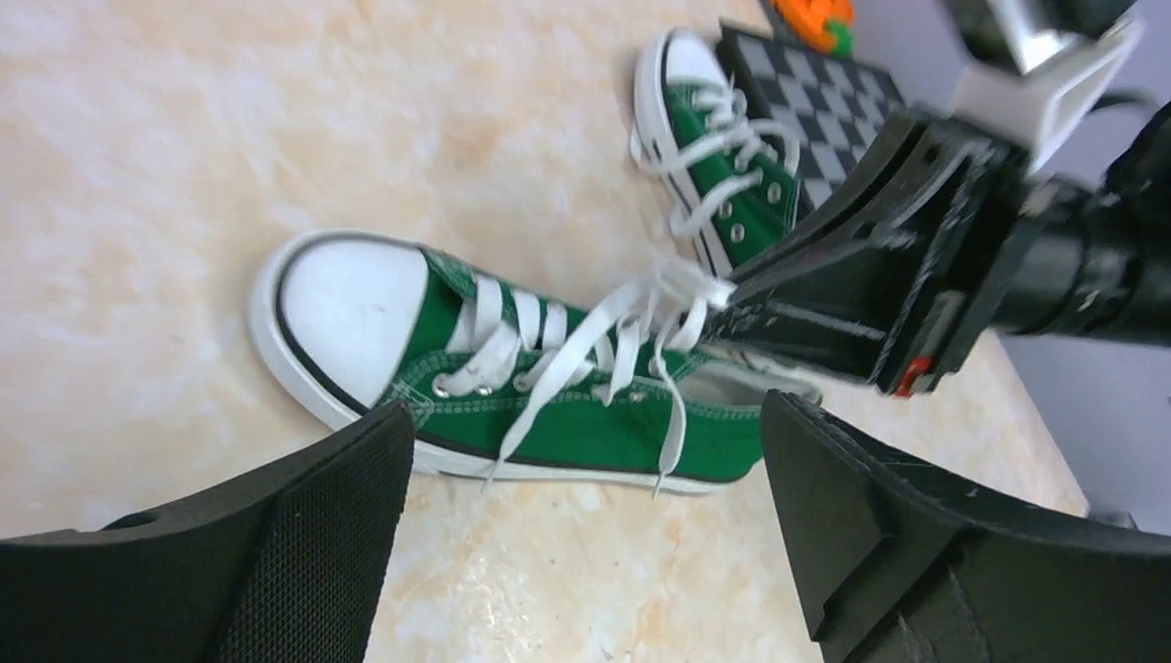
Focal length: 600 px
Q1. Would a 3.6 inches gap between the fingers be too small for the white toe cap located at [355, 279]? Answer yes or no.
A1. No.

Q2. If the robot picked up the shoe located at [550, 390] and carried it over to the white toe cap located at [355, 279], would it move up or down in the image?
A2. Up.

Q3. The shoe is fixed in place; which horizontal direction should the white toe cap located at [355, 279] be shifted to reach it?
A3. Right.

